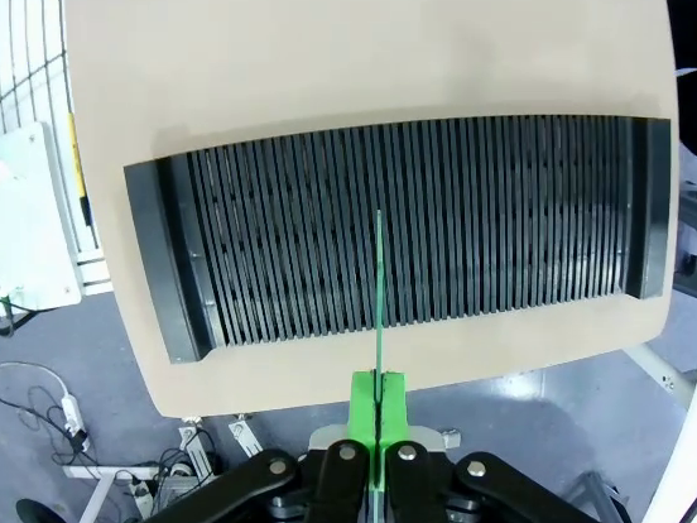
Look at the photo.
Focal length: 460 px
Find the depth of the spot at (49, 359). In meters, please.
about 1.416 m
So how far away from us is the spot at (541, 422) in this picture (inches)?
about 61.7 in
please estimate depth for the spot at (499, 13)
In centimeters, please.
about 34.5 cm
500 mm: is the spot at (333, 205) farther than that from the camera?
nope
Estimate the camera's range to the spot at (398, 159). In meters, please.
about 0.364 m
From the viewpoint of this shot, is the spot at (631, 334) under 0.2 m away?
nope
